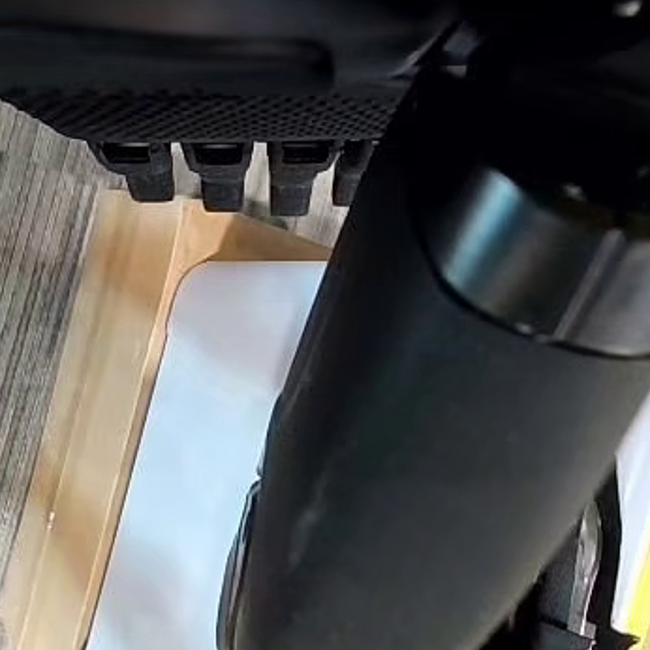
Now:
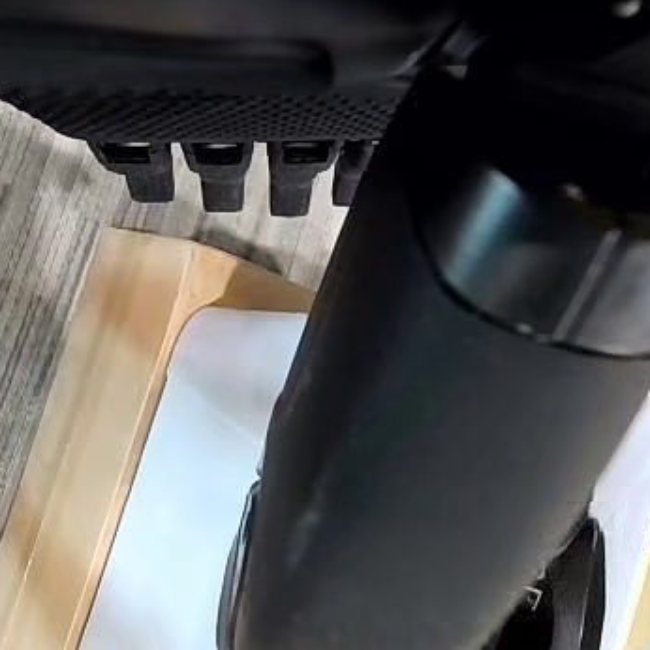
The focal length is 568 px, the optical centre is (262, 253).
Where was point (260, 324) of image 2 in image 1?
[259, 274]
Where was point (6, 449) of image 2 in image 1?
[24, 411]
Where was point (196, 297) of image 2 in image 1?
[192, 251]
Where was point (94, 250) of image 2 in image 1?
[94, 214]
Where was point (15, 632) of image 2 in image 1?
[44, 579]
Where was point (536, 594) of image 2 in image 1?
hidden
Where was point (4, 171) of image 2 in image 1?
out of view
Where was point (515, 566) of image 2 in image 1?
on the gripper
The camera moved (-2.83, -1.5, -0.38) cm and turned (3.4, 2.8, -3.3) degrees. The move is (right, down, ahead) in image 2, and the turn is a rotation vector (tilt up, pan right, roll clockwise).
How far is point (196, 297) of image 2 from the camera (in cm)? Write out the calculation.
Same point in image 1: (192, 251)
Lens distortion: small
With the camera's turn undone = (192, 251) rotated by (-3.4, -2.8, 3.3) degrees = (163, 280)
Disparity in x = 163 − 196 = -33 px
Pixels from centre = 163 − 262 = -99 px
Depth = (focal length × move right − pixels from centre × move ahead) ÷ disparity = (568 × (-2.83) − (-99) × (-0.38)) ÷ (-33) = (-1607.44 − 37.62) ÷ (-33) = -1645.06 ÷ (-33) = 49.9 cm
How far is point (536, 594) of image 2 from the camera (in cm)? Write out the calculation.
Same point in image 1: hidden, so can't triangulate
Depth by eye ≈ 46.2 cm
